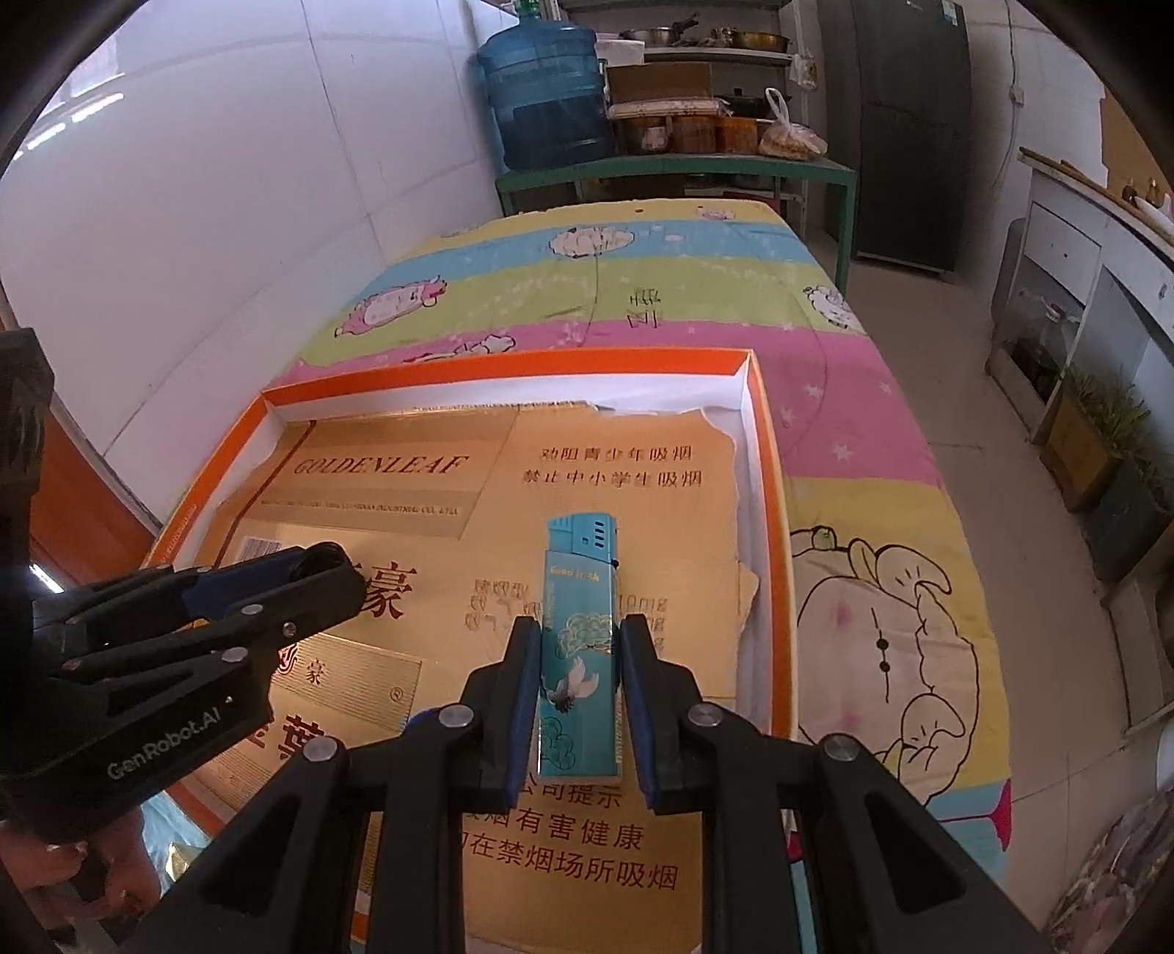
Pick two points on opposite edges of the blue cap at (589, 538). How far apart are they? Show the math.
True span ≈ 2.1 cm
Edge pixels: (548, 538), (615, 538)
Span in pixels = 615 − 548 = 67 px
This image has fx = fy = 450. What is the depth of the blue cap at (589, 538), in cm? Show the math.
Distance = focal length × true span ÷ span in pixels = 450 × 2.1 ÷ 67 = 14.1 cm
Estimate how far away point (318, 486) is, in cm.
21.0
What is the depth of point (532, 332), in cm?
27.7
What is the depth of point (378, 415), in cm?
24.0
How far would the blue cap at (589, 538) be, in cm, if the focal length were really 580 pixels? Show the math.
Distance = focal length × true span ÷ span in pixels = 580 × 2.1 ÷ 67 = 18.2 cm
